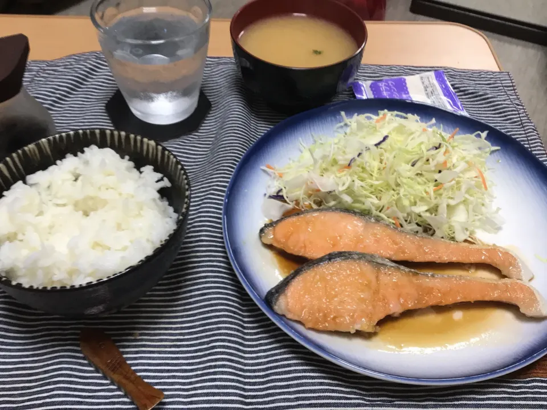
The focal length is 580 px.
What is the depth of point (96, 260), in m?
0.300
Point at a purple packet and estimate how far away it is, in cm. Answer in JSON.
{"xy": [412, 89], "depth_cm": 47.4}
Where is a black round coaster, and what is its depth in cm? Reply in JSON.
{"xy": [151, 129], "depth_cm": 43.3}
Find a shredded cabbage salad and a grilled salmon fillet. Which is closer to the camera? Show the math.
Shredded cabbage salad: pixel (395, 175), depth: about 39.5 cm
Grilled salmon fillet: pixel (378, 240), depth: about 35.2 cm
Depths: 35.2 < 39.5
Answer: grilled salmon fillet
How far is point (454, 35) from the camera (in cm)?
53.8
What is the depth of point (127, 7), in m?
0.425
